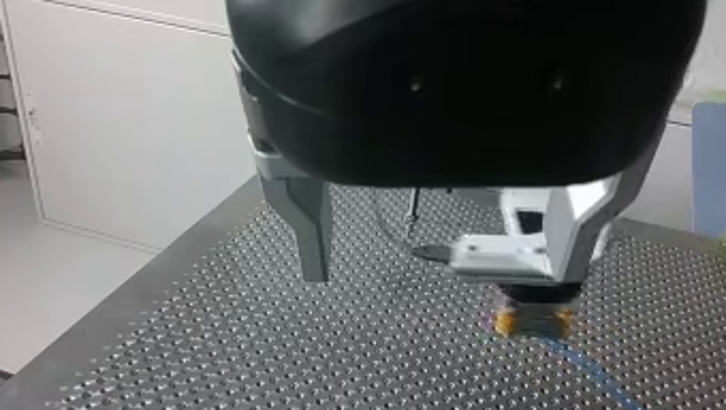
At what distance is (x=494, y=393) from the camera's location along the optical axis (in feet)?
2.030

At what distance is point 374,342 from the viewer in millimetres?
670

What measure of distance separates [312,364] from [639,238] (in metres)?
0.557

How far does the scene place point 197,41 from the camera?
1.636 metres

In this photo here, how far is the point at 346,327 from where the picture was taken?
687mm

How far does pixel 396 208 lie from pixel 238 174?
922mm

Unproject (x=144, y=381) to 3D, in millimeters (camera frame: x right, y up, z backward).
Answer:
(-199, -160, -592)

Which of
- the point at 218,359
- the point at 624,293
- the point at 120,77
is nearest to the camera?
the point at 218,359

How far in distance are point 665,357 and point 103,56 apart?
1.568 m

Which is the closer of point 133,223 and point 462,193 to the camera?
point 462,193

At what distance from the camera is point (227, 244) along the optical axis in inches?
31.87

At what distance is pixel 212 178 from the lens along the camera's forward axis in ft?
5.959

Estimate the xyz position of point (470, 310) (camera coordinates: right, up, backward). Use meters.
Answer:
(0.124, -0.122, -0.738)

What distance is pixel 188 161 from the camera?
181.9 cm

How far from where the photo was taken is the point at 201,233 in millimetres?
827

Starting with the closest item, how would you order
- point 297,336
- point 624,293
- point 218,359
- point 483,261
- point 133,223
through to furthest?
point 483,261
point 218,359
point 297,336
point 624,293
point 133,223

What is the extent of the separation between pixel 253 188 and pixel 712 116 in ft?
2.729

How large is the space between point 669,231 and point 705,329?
25.0 cm

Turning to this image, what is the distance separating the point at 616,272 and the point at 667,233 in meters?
0.175

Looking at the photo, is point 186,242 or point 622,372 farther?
point 186,242

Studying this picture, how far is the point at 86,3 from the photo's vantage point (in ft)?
5.625

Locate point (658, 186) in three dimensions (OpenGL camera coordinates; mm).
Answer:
(660, 41, -1430)

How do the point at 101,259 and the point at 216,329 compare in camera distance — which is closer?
the point at 216,329
